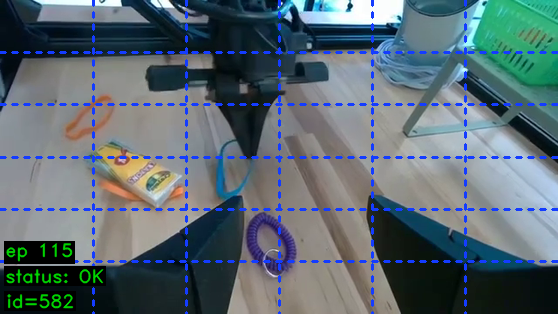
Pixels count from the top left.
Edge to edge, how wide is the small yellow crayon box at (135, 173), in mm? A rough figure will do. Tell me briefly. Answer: The small yellow crayon box at (135, 173): about 40 mm.
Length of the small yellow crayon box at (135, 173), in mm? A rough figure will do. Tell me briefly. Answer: Roughly 98 mm.
